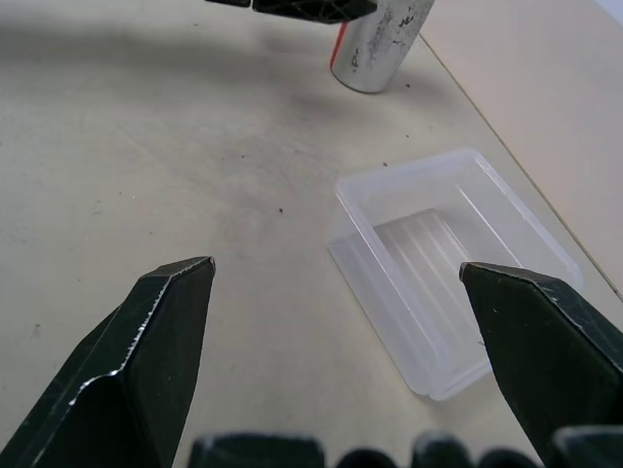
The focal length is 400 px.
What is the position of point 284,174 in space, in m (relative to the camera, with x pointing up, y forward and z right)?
(0.038, 0.257, -0.017)

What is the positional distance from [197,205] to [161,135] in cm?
5.7

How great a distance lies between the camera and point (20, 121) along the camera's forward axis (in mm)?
222

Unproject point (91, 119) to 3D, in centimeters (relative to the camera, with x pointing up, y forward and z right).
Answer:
(6.8, 23.7, -13.2)

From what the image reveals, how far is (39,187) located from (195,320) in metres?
0.17

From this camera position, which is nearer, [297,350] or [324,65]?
[297,350]

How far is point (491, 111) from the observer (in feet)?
1.21

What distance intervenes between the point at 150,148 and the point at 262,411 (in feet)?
0.53

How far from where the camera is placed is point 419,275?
236 millimetres

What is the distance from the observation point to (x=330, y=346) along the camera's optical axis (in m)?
0.20

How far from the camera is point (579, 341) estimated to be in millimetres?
65

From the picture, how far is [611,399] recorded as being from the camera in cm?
6.0

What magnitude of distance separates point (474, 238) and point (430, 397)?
11.4 centimetres

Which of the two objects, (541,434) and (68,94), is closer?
(541,434)

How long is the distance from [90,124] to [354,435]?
22.3 cm

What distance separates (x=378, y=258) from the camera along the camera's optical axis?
203 mm

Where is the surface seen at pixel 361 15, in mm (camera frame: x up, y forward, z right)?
(130, 237, 30)

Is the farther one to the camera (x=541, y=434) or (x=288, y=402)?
(x=288, y=402)

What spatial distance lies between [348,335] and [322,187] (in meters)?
0.10

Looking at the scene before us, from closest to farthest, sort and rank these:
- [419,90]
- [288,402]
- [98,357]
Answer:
[98,357]
[288,402]
[419,90]

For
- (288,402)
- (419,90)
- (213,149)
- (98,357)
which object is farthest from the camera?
(419,90)

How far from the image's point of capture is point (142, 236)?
0.21m

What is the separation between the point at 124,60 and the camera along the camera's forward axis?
27.1 centimetres
